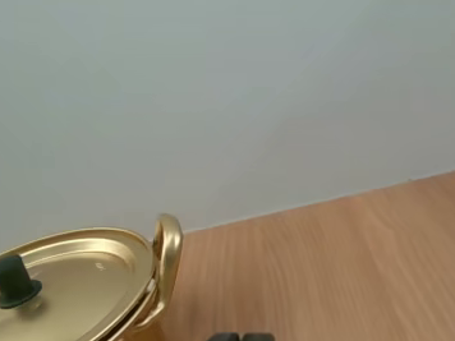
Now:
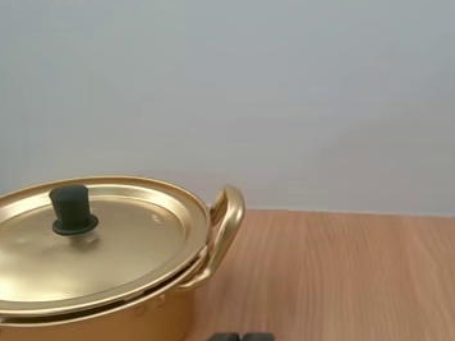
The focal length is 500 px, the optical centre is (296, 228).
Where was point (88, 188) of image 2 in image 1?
[23, 256]
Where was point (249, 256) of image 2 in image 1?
[211, 275]
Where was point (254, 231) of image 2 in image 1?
[212, 250]
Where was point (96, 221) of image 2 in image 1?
[39, 285]
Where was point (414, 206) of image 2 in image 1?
[361, 182]
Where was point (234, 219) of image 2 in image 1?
[173, 246]
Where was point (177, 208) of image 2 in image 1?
[119, 250]
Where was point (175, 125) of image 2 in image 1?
[107, 168]
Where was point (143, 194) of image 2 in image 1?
[82, 245]
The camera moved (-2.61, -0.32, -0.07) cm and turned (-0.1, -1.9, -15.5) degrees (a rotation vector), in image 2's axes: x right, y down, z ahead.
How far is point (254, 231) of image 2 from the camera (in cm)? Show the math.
In image 1: (212, 250)
Lens distortion: small
With the camera's turn undone = (212, 250) rotated by (0.1, 1.9, 15.5) degrees = (226, 228)
Parallax in x = 226 − 254 = -28 px
Pixels from centre = 226 − 296 = -70 px
Depth = (focal length × move right − pixels from centre × move ahead) / parallax = (500 × (-2.61) − (-70) × (-0.07)) / (-28) = (-1305 − 4.9) / (-28) = -1309.9 / (-28) = 46.8 cm
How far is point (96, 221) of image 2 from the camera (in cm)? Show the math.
In image 1: (39, 285)
Lens distortion: small
With the camera's turn undone = (39, 285) rotated by (0.1, 1.9, 15.5) degrees = (54, 216)
Parallax in x = 54 − 96 = -42 px
Pixels from centre = 54 − 296 = -242 px
Depth = (focal length × move right − pixels from centre × move ahead) / parallax = (500 × (-2.61) − (-242) × (-0.07)) / (-42) = (-1305 − 16.94) / (-42) = -1321.94 / (-42) = 31.5 cm
